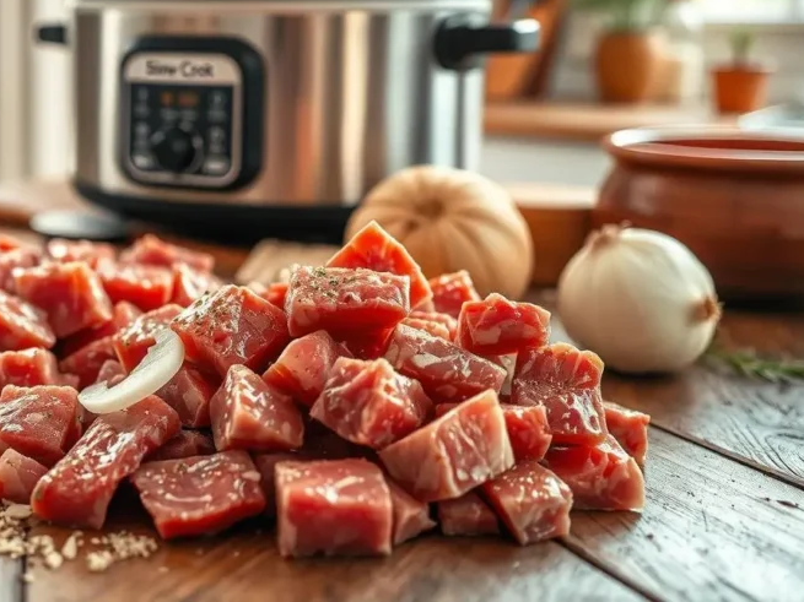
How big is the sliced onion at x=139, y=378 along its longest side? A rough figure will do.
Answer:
around 48 mm
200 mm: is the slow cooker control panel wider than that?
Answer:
no
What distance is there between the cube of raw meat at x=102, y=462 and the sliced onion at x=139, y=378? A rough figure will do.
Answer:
around 44 mm
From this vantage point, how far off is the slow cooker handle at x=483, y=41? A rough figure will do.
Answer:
around 1111 mm
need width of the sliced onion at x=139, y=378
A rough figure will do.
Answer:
around 13 mm
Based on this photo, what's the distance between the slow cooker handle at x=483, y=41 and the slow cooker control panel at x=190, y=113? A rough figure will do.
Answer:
around 183 mm
